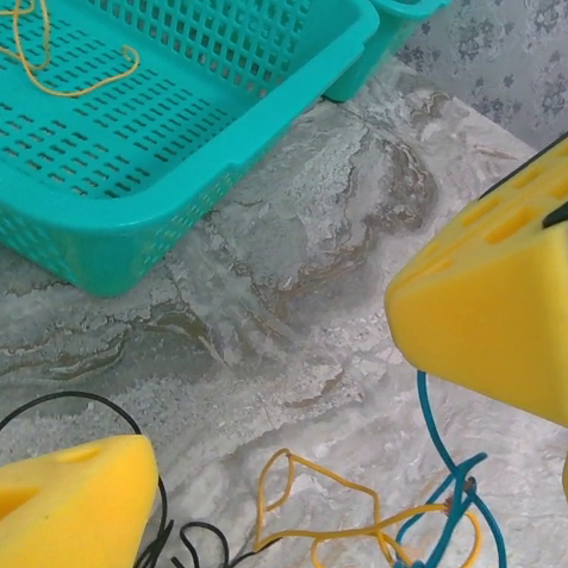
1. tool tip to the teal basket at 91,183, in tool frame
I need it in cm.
left 15.8, up 0.8, forward 20.3
